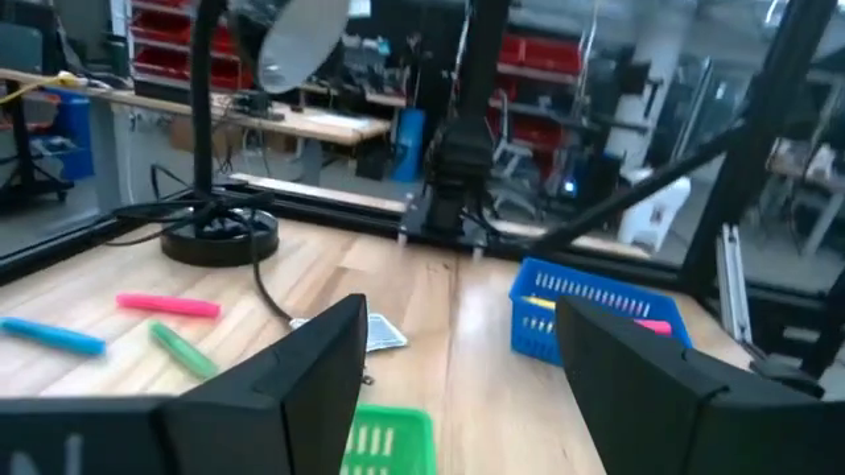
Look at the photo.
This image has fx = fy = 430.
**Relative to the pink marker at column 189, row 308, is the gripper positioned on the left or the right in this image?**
Right.

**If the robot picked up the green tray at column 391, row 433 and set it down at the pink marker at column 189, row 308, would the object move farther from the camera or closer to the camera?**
Farther.

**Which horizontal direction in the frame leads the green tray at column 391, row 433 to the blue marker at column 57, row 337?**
Left.

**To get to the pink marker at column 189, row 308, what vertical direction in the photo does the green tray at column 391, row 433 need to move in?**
Up.

